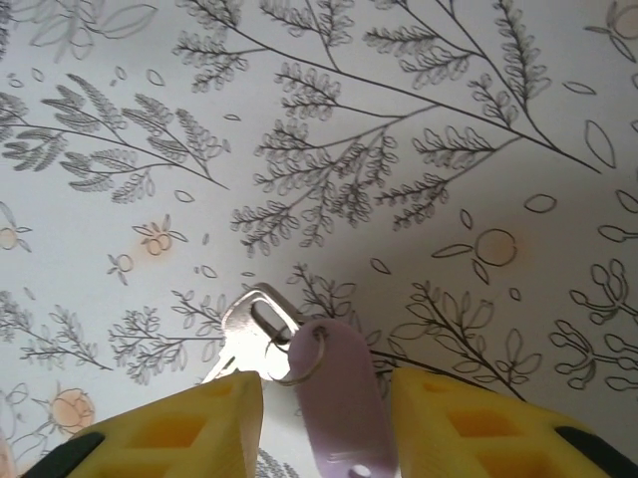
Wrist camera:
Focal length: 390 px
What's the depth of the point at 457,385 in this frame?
3.1in
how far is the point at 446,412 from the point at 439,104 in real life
2.7in
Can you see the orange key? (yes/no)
no
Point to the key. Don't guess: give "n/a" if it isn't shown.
249,334
